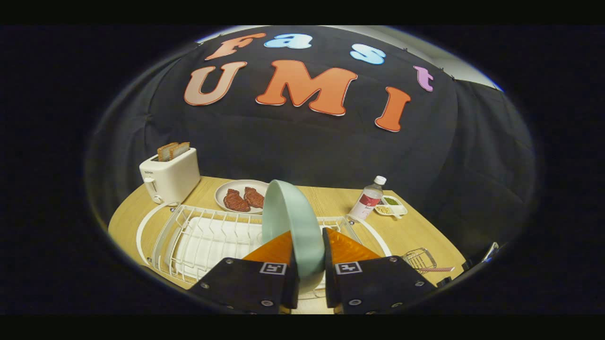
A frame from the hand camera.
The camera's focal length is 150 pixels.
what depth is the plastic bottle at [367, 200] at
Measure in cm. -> 38.6 cm
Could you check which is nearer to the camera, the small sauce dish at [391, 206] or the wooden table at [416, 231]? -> the wooden table
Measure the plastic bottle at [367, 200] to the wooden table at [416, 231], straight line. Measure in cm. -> 27.0 cm
